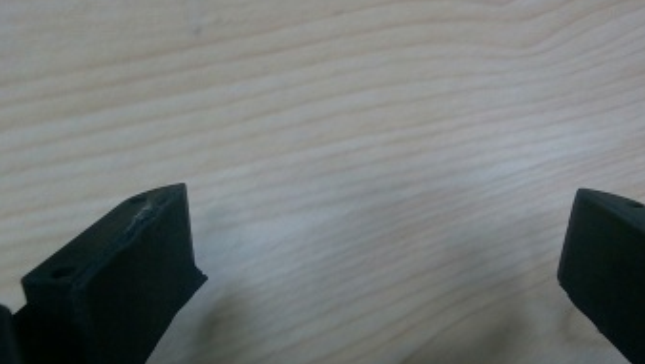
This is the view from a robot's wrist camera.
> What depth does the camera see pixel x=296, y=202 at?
approx. 11.9 centimetres
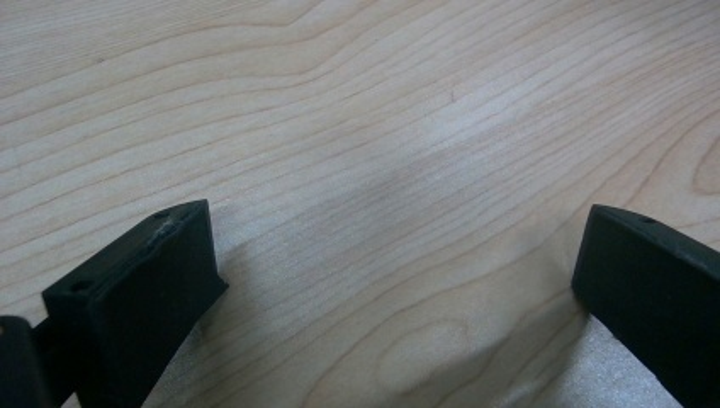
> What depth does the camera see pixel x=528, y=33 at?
approx. 13.3 centimetres
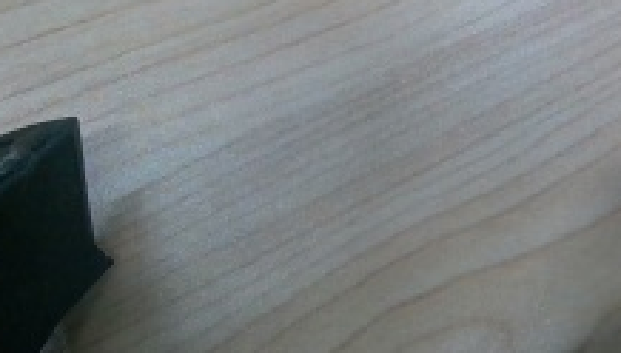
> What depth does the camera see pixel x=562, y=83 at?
approx. 10.5 centimetres
